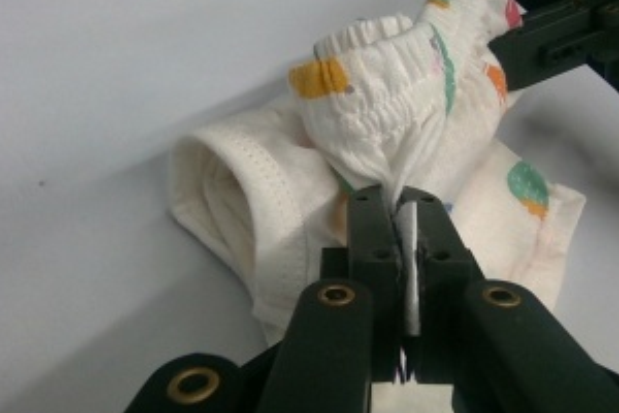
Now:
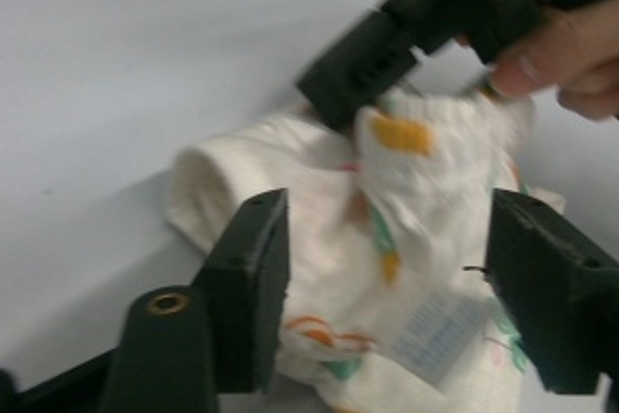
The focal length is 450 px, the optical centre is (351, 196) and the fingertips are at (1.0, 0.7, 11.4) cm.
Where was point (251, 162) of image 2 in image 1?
[255, 147]
